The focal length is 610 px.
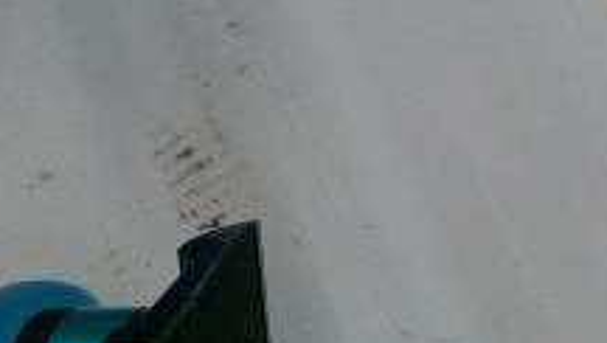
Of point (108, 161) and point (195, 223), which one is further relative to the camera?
point (108, 161)

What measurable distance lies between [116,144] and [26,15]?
4.45 inches

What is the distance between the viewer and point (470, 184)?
320 millimetres

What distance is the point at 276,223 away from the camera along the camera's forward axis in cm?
33.4

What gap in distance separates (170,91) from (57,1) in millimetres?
103

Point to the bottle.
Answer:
(29, 319)

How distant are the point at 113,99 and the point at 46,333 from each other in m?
0.316

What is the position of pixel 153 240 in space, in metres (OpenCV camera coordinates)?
(-0.079, 0.038, 0.345)

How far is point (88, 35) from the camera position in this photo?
40.5 cm

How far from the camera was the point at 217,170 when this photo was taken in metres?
0.353

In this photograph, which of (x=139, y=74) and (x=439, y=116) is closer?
(x=439, y=116)

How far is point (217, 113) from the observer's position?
0.367 m

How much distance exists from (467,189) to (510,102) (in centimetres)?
5.8

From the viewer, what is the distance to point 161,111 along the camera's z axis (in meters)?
0.375

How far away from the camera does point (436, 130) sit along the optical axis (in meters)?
0.335

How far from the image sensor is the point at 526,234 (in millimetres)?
303

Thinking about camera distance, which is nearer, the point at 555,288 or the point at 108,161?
the point at 555,288

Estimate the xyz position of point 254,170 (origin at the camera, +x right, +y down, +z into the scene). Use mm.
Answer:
(-25, 0, 349)
